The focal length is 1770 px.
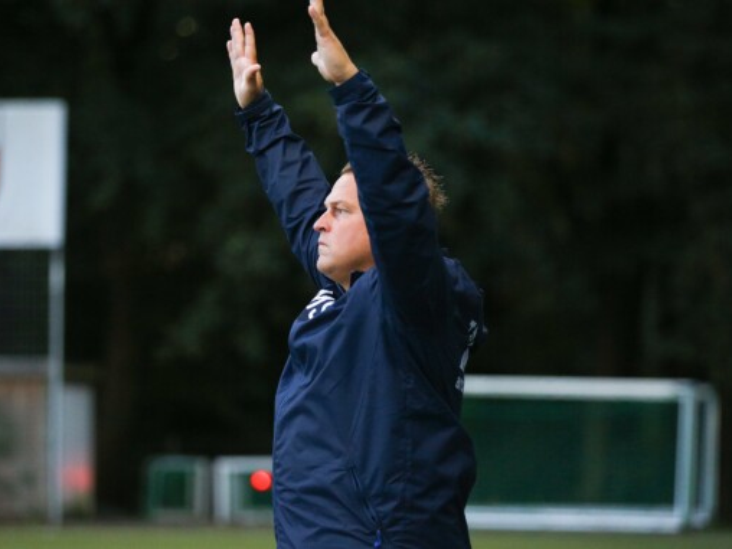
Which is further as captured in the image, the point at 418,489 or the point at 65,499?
the point at 65,499

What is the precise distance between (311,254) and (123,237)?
18.4 meters

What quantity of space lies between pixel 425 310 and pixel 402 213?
23 centimetres

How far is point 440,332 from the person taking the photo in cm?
379

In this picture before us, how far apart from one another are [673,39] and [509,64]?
7.03 feet

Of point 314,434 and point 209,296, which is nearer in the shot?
point 314,434

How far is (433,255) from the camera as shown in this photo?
3.66 m

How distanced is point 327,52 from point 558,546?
38.0 feet

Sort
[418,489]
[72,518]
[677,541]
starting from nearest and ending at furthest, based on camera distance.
[418,489] → [677,541] → [72,518]

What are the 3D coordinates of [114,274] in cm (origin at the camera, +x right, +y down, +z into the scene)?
(-332, 0, 2339)

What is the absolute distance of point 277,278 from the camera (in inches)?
791

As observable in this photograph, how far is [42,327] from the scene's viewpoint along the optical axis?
18.1 m

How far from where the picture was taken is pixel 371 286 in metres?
3.85

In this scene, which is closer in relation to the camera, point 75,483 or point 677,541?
point 677,541

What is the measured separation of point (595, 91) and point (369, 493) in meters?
18.6

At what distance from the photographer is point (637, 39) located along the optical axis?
72.2 feet

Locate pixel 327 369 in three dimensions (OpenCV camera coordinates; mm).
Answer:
(-83, 207, 3855)

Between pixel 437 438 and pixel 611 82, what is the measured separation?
18600mm

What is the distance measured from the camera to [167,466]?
2091cm

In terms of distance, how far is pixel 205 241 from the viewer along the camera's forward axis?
2069 cm

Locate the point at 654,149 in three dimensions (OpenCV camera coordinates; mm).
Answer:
(3520, -1528, 21676)

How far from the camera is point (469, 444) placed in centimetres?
390

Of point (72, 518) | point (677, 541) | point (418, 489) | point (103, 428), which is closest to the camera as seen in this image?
point (418, 489)
